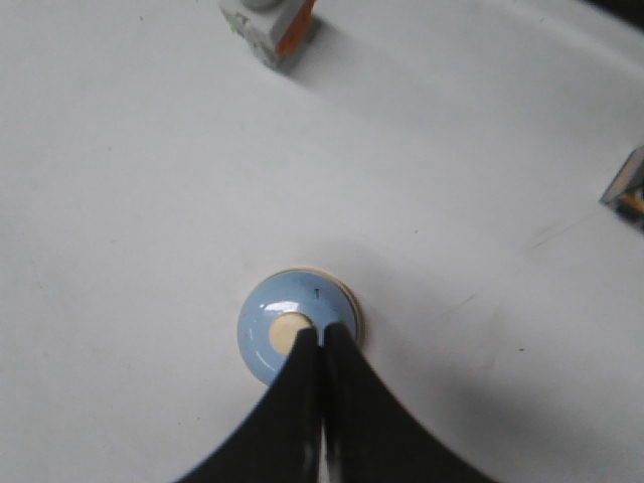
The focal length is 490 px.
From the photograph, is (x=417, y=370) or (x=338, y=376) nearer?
(x=338, y=376)

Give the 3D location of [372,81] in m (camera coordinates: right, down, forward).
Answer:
(0.030, -0.083, 0.277)

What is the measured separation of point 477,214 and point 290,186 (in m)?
0.10

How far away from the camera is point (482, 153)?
0.884 ft

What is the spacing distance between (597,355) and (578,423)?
3.5 cm

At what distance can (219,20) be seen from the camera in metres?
0.28

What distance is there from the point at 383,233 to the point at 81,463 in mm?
199

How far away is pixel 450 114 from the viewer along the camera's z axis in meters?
0.27

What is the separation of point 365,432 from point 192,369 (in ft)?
0.69

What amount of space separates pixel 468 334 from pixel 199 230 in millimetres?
154

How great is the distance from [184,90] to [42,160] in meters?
0.09

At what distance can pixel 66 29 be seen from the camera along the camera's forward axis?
0.952ft

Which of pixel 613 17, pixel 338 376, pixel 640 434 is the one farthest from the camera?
pixel 613 17

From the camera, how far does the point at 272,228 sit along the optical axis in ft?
0.89

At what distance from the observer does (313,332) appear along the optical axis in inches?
4.34

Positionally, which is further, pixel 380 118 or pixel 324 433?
pixel 380 118

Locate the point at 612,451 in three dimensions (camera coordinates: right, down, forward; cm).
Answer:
(14.7, 11.1, 24.9)

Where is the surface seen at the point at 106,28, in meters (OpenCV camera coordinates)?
(-0.123, -0.116, 0.289)

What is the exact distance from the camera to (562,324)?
0.26 m

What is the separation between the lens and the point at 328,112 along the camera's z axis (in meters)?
0.28

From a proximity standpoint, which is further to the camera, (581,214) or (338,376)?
(581,214)

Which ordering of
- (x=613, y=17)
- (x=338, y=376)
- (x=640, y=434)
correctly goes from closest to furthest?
(x=338, y=376) → (x=640, y=434) → (x=613, y=17)

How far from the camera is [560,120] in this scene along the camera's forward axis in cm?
26.9
